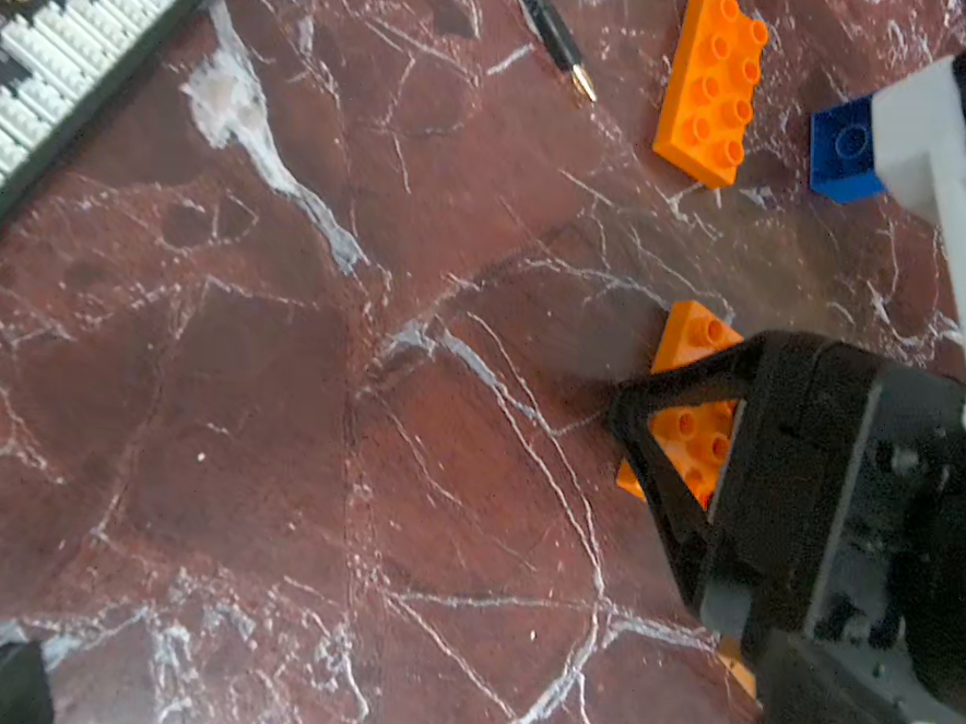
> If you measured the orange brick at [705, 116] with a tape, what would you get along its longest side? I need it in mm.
66 mm
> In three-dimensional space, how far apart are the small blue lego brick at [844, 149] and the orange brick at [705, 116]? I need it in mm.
72 mm
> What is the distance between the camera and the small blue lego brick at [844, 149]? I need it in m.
0.291 m
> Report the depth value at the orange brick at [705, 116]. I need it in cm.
26.4 cm
